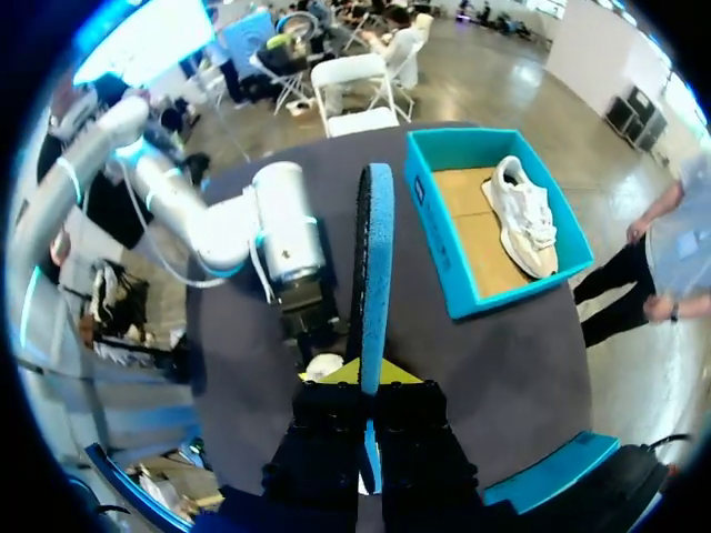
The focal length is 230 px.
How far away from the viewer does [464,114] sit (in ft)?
5.880

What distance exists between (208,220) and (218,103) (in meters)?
3.790

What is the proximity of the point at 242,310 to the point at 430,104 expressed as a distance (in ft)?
8.013

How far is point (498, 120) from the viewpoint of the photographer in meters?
1.757

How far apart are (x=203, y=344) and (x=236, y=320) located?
0.124 m

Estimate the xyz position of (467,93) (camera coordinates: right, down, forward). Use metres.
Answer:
(1.117, -2.092, 1.955)

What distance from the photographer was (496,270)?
449 millimetres

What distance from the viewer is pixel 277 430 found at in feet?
1.236

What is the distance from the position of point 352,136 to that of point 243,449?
0.897m

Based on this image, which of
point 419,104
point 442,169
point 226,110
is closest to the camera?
point 442,169

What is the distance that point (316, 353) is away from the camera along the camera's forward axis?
42.9 cm

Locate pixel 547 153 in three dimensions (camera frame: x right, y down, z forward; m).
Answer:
(1.719, -1.168, 1.575)

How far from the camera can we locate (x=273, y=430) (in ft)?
1.236

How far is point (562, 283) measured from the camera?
0.427 meters

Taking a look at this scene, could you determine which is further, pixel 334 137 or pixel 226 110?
pixel 226 110

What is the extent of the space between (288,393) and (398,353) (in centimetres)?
23.7

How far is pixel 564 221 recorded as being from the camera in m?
0.359

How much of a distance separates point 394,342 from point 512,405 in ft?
0.952

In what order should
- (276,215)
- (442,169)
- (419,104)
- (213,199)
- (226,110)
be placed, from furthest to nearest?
(226,110) > (419,104) > (213,199) > (442,169) > (276,215)

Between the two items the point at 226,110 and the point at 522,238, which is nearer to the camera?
the point at 522,238

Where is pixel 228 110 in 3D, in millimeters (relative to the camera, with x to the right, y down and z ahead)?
(-2088, -2379, 2309)

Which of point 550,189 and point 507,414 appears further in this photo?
point 550,189

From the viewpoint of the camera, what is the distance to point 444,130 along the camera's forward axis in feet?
1.380
